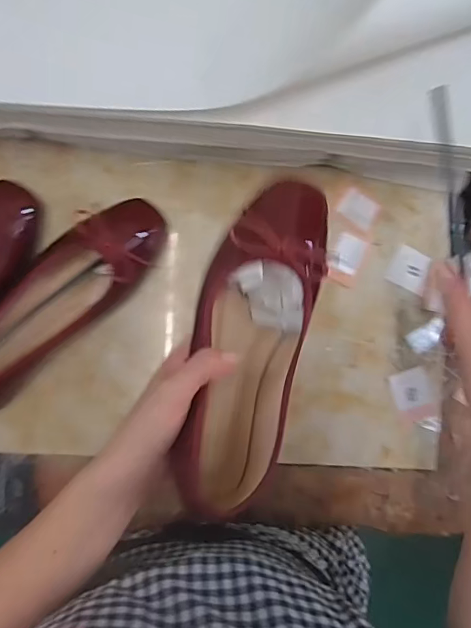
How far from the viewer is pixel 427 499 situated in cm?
45.5

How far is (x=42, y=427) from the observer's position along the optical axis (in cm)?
41.7

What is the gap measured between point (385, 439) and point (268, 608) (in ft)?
0.73

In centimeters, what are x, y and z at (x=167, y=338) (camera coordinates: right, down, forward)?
(-6.4, 2.4, 43.2)

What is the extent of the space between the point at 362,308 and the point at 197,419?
23.3 cm

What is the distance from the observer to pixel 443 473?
1.494 feet

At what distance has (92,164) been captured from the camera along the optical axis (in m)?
0.43

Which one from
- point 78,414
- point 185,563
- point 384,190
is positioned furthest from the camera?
point 384,190

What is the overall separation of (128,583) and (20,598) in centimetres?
7.1

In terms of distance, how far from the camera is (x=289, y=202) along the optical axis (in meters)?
0.34

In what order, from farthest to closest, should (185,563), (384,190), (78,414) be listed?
(384,190) → (78,414) → (185,563)

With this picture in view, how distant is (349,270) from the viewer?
0.45m

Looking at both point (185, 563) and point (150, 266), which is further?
point (150, 266)

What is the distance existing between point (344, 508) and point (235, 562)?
0.17m

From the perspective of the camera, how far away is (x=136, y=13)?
0.45m

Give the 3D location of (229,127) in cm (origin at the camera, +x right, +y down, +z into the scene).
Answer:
(-0.5, -14.4, 37.2)

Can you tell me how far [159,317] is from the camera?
16.96 inches

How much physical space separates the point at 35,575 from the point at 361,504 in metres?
0.30

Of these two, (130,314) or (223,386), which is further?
(130,314)

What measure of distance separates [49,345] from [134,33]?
298 mm

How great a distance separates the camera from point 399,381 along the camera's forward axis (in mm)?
449

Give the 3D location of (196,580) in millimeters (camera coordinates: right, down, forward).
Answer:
(-26, 178, 298)

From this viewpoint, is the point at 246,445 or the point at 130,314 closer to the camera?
the point at 246,445
